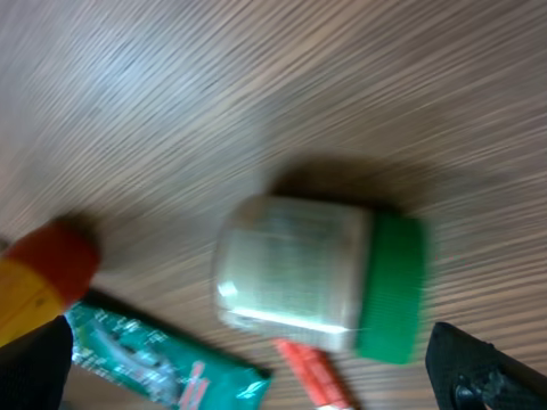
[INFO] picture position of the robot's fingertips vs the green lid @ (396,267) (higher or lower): lower
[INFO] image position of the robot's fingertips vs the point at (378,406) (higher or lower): higher
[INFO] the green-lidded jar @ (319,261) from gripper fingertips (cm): 7
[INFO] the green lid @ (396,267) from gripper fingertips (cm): 8
